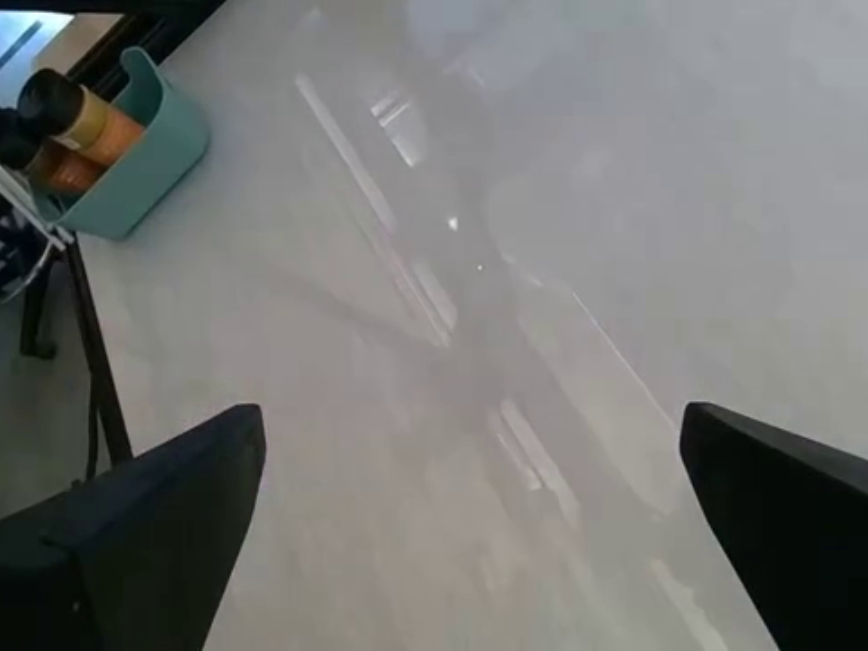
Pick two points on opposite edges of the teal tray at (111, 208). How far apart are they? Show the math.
Physical size ≈ 14.4 cm
Opposite edges: (81, 231), (173, 86)
Size in pixels = √((173 - 81)² + (231 - 86)²) = 172 px
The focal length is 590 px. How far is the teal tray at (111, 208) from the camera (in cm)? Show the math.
Distance from the camera = focal length × physical size / size in pixels = 590 × 14.4 / 172 = 49.4 cm
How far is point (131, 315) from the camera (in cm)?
49.6
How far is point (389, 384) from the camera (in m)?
0.372
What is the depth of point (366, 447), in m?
0.368
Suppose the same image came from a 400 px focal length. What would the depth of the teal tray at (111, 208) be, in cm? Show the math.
Distance from the camera = focal length × physical size / size in pixels = 400 × 14.4 / 172 = 33.5 cm
